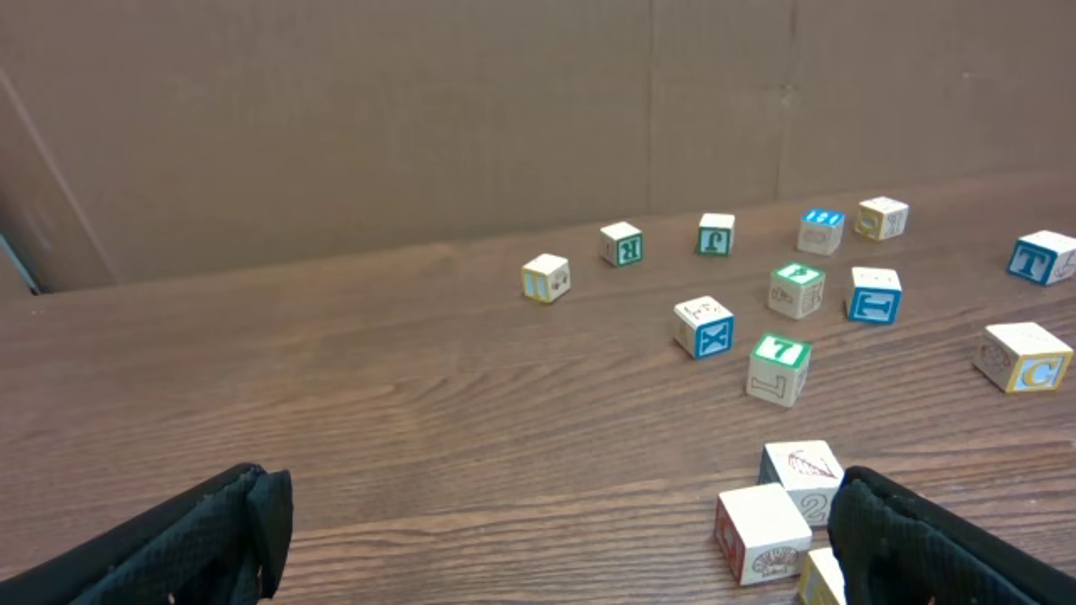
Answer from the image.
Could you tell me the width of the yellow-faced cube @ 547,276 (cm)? 3.9 cm
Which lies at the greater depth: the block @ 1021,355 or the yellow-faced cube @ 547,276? The yellow-faced cube
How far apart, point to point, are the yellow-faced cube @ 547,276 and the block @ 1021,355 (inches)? 12.4 in
